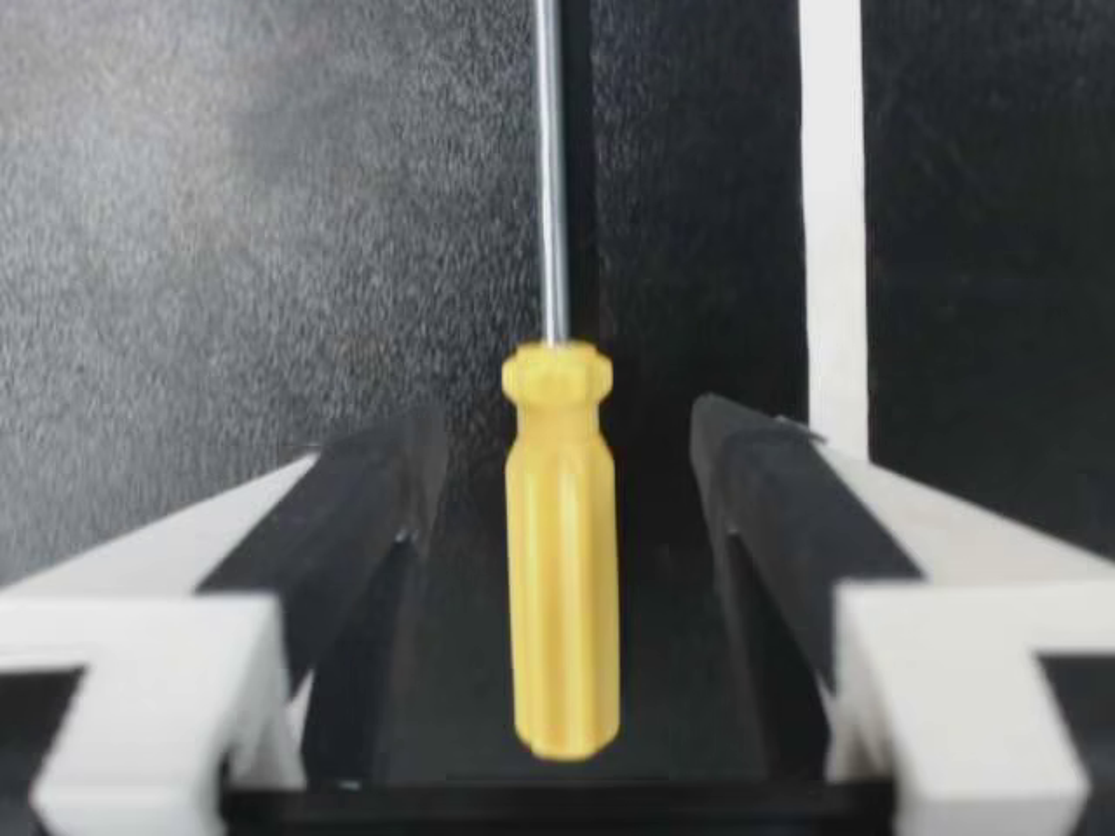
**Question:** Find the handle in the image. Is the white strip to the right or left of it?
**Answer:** right

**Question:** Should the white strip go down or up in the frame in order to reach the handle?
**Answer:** down

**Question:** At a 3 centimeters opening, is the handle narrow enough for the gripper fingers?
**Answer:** yes

